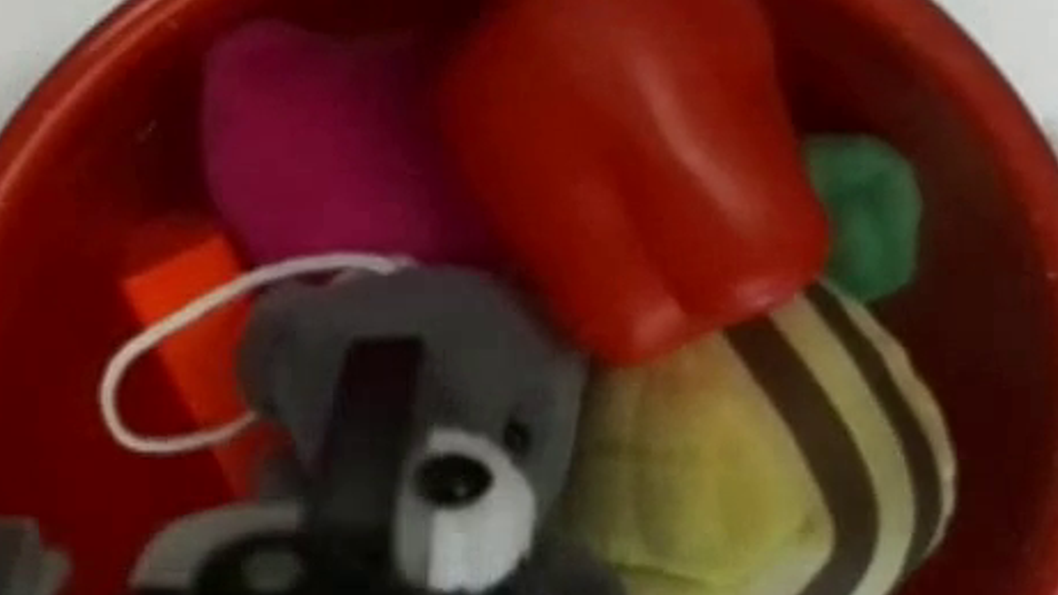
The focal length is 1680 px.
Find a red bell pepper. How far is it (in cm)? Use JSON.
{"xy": [639, 143], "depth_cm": 19.0}
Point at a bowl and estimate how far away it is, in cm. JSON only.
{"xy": [1027, 384], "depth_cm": 23.5}
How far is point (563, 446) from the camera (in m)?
0.20
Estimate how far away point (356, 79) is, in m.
0.22
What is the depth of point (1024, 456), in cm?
23.7
